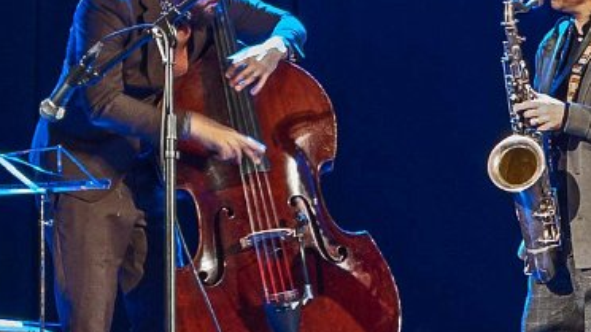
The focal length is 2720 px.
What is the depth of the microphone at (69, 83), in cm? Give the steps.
Opposite edges: (104, 46), (39, 115)
True span parallel to the image plane ~ 24.2 cm
Span in the image = sqrt((104 - 39)**2 + (115 - 46)**2) = 95 px
Distance from the camera = focal length * true span / span in the image = 2720 * 24.2 / 95 = 692.9 cm
